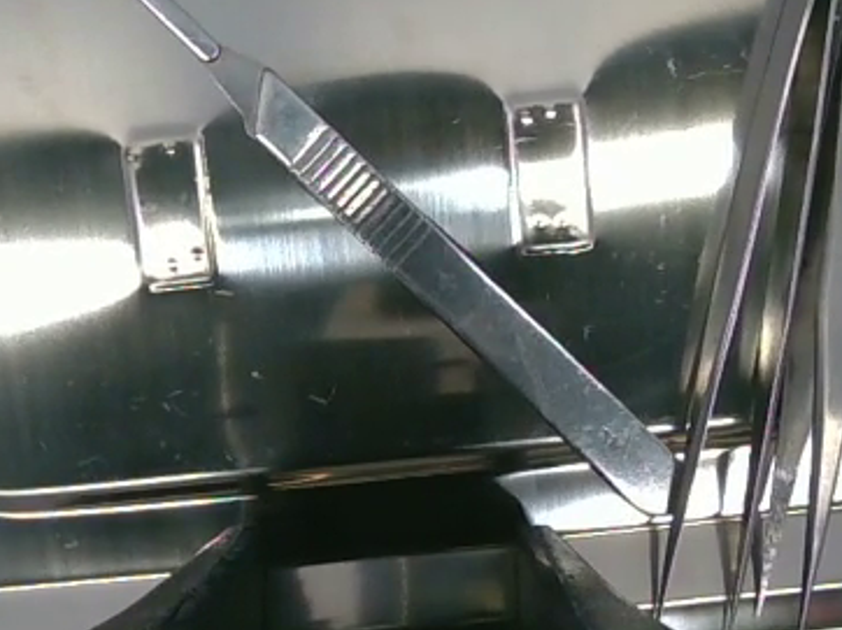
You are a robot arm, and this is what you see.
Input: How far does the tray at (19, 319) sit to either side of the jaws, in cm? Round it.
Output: From here, 6 centimeters to the left.
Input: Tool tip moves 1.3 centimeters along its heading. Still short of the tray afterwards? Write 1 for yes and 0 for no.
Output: 1
